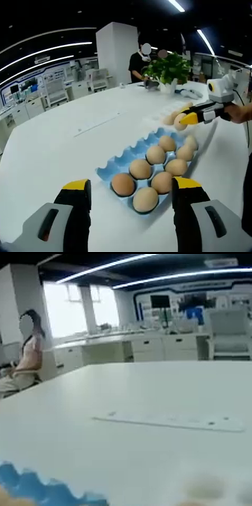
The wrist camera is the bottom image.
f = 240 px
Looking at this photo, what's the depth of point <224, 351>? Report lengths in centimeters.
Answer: The depth is 227.6cm.
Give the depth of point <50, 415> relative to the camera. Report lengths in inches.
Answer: 20.5in or so.
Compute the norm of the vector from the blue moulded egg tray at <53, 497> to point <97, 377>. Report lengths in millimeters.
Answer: It comes to 664mm.
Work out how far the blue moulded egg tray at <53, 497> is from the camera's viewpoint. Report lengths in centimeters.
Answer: 20.3cm, roughly.
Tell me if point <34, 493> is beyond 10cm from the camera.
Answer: yep
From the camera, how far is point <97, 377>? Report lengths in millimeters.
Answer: 854mm or so.
